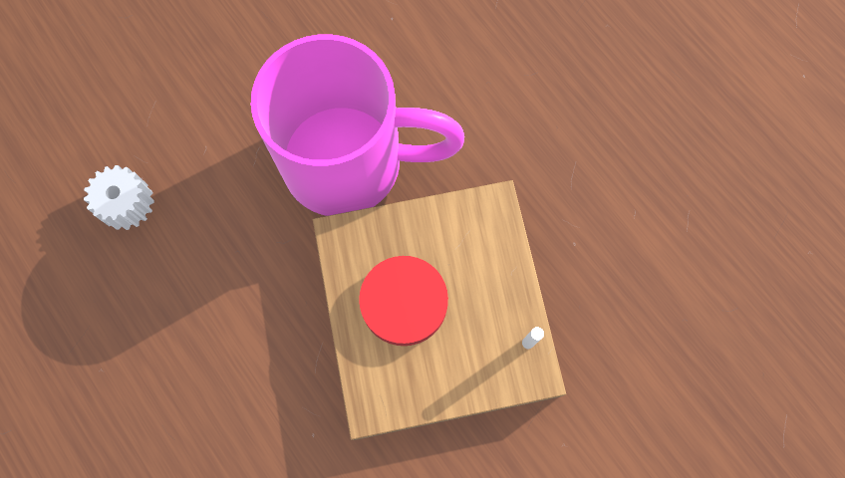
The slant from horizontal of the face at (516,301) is 0 degrees.
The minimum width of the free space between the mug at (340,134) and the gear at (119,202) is 7.8 centimetres.
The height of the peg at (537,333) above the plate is 3.5 centimetres.
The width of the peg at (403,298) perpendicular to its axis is 4.7 centimetres.
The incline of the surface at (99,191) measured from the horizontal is 0 degrees.
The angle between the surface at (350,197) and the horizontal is 90 degrees.
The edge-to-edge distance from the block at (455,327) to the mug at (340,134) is 0.4 centimetres.
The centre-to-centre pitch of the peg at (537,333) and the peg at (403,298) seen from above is 7.0 centimetres.
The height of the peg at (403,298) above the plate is 1.1 centimetres.
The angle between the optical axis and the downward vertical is 15 degrees.
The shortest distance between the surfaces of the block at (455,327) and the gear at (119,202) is 9.9 centimetres.
